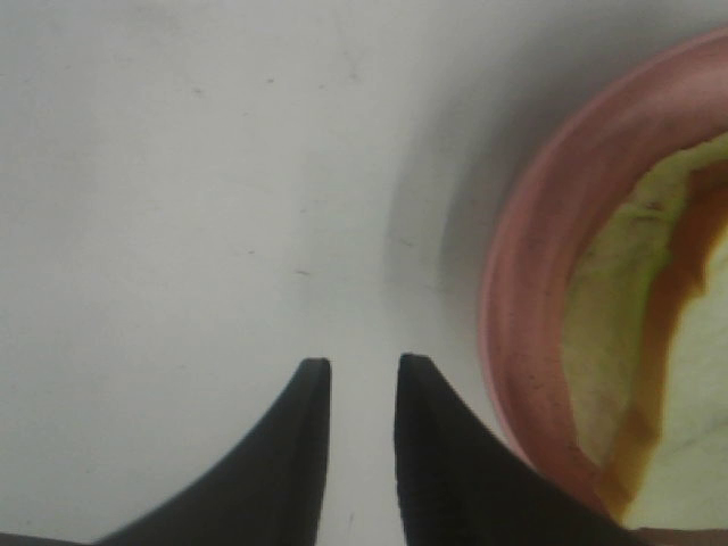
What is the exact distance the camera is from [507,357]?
24.0 centimetres

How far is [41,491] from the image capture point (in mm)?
249

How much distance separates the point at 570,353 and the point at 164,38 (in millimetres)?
200

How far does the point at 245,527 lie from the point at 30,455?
232 millimetres

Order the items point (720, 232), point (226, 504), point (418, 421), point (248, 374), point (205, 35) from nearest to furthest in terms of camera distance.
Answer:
1. point (226, 504)
2. point (418, 421)
3. point (720, 232)
4. point (205, 35)
5. point (248, 374)

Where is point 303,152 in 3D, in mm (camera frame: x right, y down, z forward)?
(-24, -38, 223)

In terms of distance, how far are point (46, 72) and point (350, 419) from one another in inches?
7.15

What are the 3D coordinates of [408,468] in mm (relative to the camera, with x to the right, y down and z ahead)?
(8, 40, 105)

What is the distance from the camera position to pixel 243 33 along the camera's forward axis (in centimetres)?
21.4

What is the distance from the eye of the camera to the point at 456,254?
232 mm

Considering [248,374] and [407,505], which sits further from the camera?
[248,374]

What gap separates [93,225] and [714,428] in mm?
244

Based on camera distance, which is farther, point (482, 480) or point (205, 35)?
point (205, 35)

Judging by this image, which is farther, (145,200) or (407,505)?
(145,200)

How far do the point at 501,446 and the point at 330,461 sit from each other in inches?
7.05

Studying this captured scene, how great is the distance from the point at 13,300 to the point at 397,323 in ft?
0.51

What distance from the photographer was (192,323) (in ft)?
0.77

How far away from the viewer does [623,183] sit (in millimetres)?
225

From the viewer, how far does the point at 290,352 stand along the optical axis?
23.8 cm

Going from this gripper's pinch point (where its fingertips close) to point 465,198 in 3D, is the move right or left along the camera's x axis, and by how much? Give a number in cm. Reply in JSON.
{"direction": "right", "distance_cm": 4.1}

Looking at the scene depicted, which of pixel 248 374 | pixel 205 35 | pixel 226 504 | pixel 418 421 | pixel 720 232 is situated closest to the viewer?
pixel 226 504

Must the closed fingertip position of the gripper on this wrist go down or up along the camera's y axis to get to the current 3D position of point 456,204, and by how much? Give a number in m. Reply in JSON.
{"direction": "up", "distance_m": 0.050}

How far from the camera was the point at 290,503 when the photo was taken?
68 millimetres

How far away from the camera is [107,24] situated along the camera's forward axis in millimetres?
212

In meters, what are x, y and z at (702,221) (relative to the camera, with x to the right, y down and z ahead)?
(0.116, -0.010, 0.197)

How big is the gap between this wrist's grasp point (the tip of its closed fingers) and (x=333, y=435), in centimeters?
13.4

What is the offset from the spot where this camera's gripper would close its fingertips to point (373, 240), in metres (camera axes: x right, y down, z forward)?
(0.004, -0.035, 0.110)
